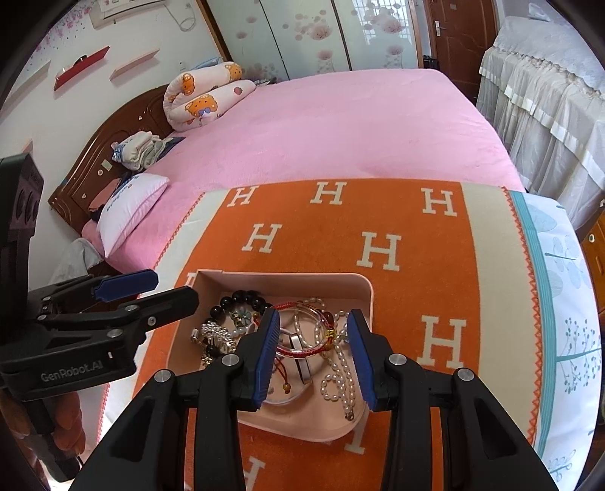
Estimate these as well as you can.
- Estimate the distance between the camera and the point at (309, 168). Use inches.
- Roughly 23.4 in
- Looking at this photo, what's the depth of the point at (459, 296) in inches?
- Roughly 7.4 in
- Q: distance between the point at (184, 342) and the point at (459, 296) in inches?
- Roughly 10.7 in
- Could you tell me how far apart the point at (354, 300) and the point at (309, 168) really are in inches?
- Roughly 18.9 in
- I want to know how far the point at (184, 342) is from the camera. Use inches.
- Roughly 7.7 in
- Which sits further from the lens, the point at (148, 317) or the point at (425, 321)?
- The point at (425, 321)
